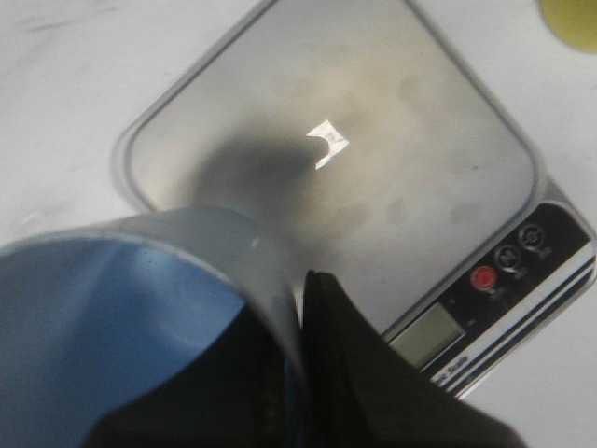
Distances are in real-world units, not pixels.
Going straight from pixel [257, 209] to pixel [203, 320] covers 2.0 inches.
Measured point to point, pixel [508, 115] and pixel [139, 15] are 7.3 inches apart.
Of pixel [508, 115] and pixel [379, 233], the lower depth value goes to pixel [379, 233].
